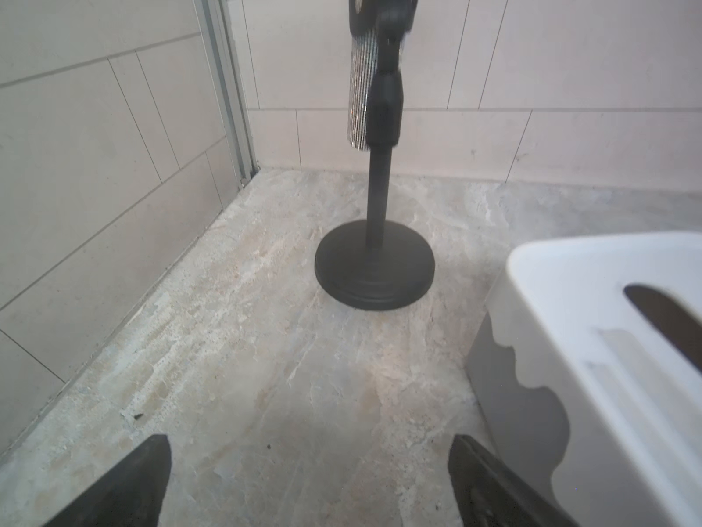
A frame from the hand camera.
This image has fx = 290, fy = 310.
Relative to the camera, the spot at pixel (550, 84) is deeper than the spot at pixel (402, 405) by 19.3 cm.
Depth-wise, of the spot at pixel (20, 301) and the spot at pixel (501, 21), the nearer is the spot at pixel (20, 301).
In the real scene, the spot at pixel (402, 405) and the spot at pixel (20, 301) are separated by 30.3 cm, point to point.
